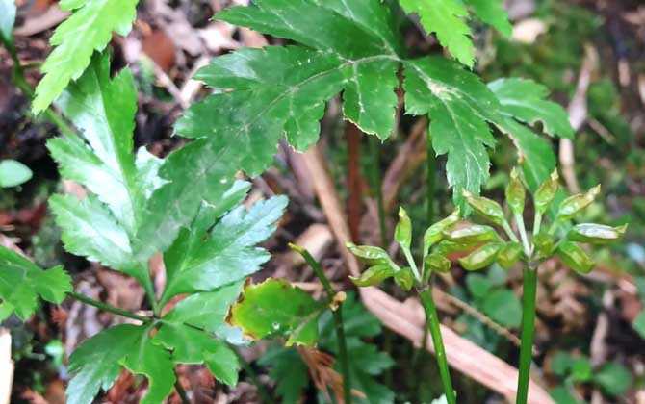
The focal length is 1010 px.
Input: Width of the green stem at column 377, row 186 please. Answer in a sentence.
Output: A grasp on the green stem at column 377, row 186 requires a jaw opening of about 0.2 cm.
